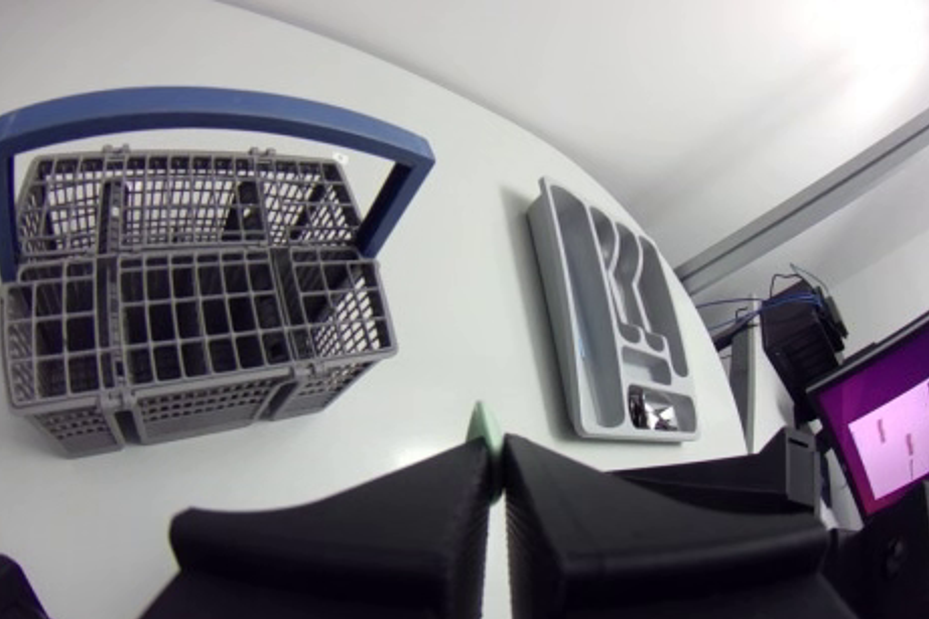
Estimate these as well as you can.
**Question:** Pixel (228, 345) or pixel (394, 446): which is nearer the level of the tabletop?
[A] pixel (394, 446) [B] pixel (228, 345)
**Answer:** [A] pixel (394, 446)

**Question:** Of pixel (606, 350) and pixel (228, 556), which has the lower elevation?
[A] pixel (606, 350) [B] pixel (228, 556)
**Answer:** [A] pixel (606, 350)

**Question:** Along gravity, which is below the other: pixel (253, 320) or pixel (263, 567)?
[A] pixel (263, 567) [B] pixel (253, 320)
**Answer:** [B] pixel (253, 320)

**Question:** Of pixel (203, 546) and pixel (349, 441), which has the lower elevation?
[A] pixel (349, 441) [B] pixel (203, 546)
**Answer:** [A] pixel (349, 441)

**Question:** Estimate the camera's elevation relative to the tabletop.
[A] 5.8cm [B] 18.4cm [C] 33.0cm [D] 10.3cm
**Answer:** [C] 33.0cm

